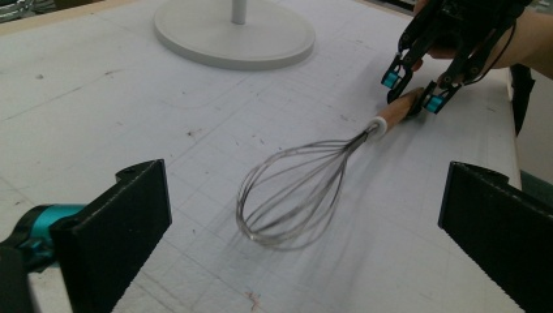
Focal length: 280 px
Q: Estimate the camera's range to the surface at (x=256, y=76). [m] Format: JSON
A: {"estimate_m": 0.310}
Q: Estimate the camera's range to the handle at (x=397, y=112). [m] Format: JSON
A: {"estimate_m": 0.272}
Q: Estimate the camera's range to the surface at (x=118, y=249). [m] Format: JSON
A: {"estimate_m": 0.066}
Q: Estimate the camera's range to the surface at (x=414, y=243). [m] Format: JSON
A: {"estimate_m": 0.192}
